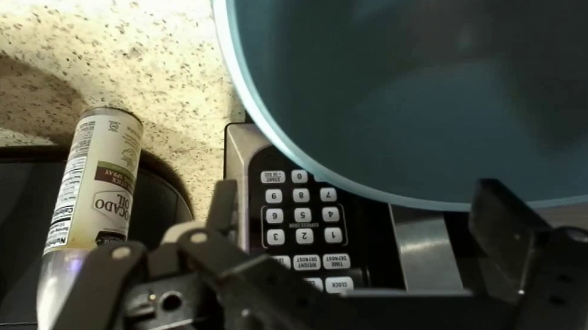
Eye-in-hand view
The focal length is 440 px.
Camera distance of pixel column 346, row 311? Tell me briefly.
It's 8.1cm away.
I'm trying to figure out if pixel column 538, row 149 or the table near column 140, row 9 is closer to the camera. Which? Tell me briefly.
I'd say pixel column 538, row 149.
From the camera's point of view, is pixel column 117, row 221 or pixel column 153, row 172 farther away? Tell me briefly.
Pixel column 153, row 172 is deeper.
